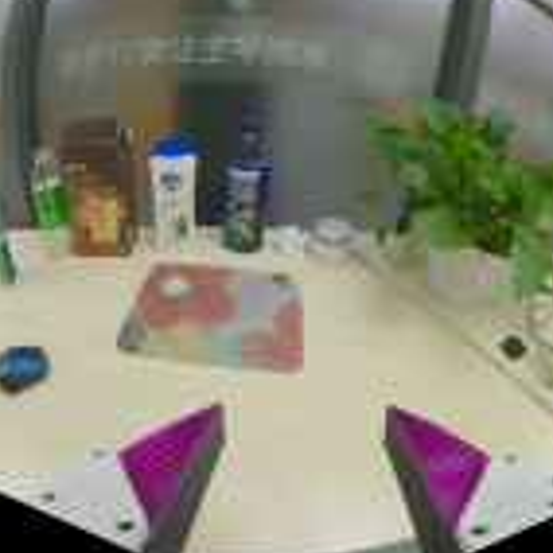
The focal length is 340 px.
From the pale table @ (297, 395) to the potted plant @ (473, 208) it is 0.37 metres.
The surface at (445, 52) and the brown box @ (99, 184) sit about 0.75 metres from each other.
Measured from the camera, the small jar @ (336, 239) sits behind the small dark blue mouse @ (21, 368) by 0.26 metres.
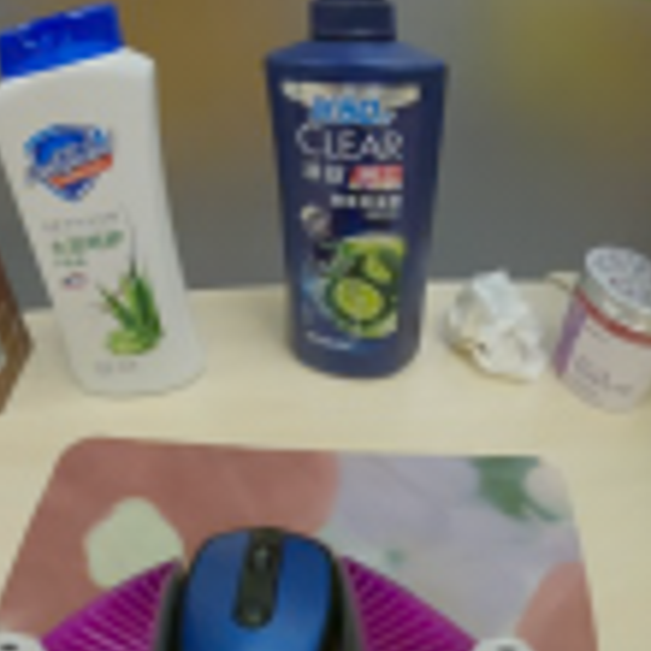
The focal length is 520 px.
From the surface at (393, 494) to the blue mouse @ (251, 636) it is 0.13 metres.
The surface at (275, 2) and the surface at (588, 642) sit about 0.42 metres from each other.
